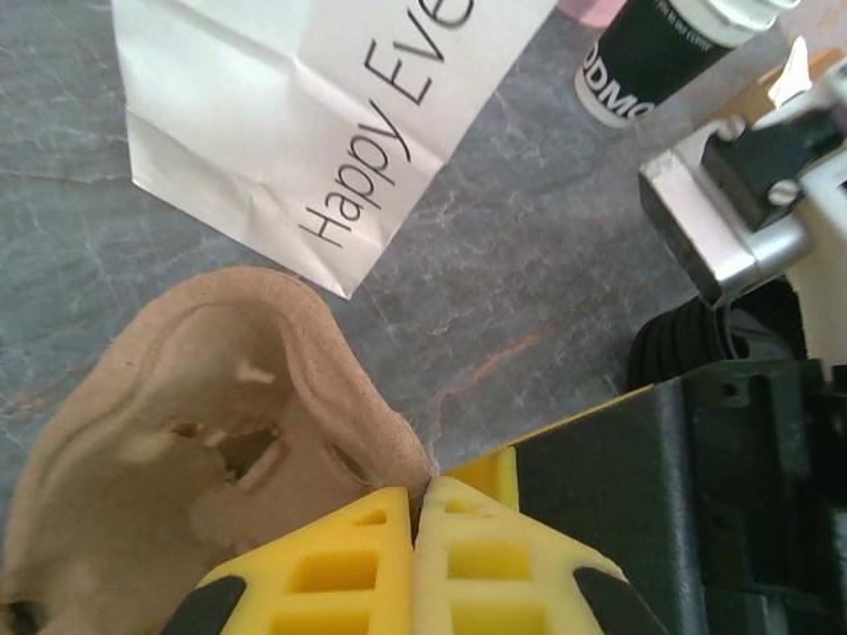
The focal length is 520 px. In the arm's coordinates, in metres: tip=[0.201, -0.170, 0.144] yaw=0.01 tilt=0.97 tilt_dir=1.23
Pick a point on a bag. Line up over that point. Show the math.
Bag: pixel (295, 122)
Spot straight below the gripper: (274, 536)
Error right in the image ~ -0.025 m, after correcting for the viewing angle (in raw pixels, the point is right of the landing spot)
Error up in the image ~ 0.124 m
Image right, in the arm's axes = (cos(yaw), sin(yaw)) = (cos(0.01), sin(0.01)) = (1.000, 0.010)
Image up, in the arm's axes = (-sin(yaw), cos(yaw)) = (-0.010, 1.000)
Move = error right * image right + error up * image up = -0.025 * (1.000, 0.010) + 0.124 * (-0.010, 1.000) = (-0.026, 0.124) m
Target = tip + move = (0.201, -0.170) + (-0.026, 0.124) = (0.175, -0.046) m
Distance to move = sqrt((-0.026)**2 + 0.124**2) = 0.127 m
Lined up to begin with (within 0.02 m)? 0.127 >= 0.02, so no
